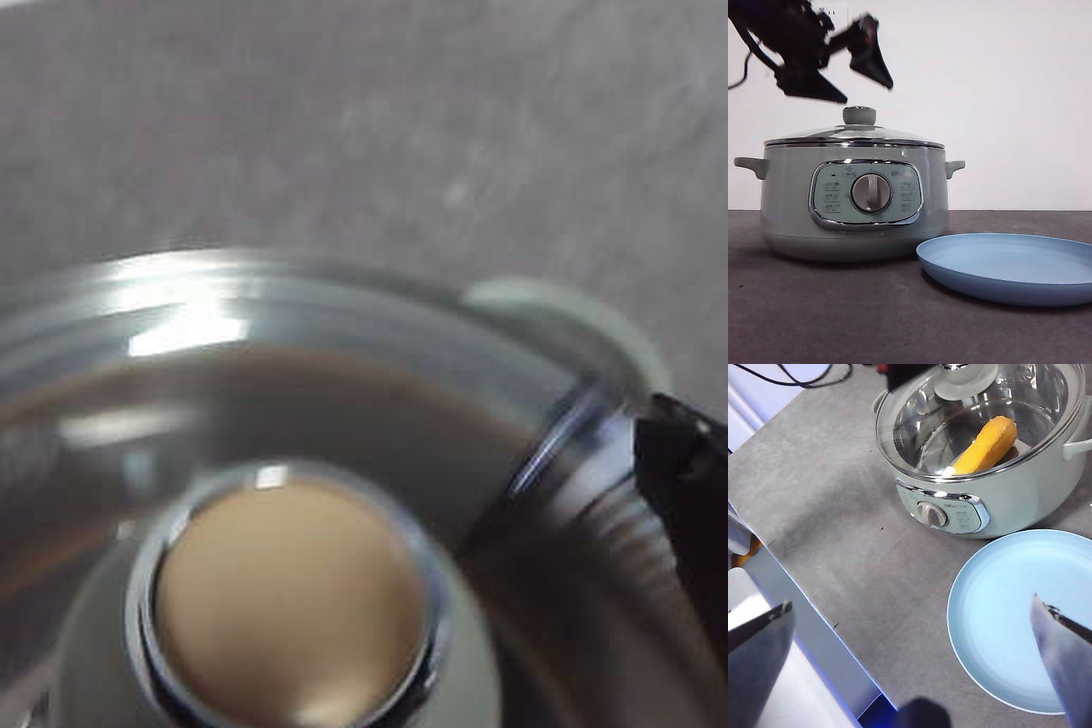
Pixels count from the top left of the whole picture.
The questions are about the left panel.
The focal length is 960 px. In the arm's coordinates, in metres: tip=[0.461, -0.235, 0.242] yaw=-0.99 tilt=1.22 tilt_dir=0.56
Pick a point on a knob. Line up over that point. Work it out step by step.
Knob: at (286, 608)
Where the gripper would land: (306, 552)
Error right in the picture ≈ -0.002 m
Error up in the picture ≈ -0.009 m
Picture right, in the arm's axes = (cos(yaw), sin(yaw)) = (cos(-0.99), sin(-0.99)) = (0.549, -0.836)
Picture up, in the arm's axes = (-sin(yaw), cos(yaw)) = (0.836, 0.549)
Move = error right × picture right + error up × picture up = -0.002 × (0.549, -0.836) + (-0.009) × (0.836, 0.549) = (-0.009, -0.003) m
Target = tip + move = (0.461, -0.235) + (-0.009, -0.003) = (0.452, -0.238) m
Length of the move = √((-0.009)² + (-0.003)²) = 0.009 m
Already lined up (within 0.02 m)? 0.009 < 0.02, so yes
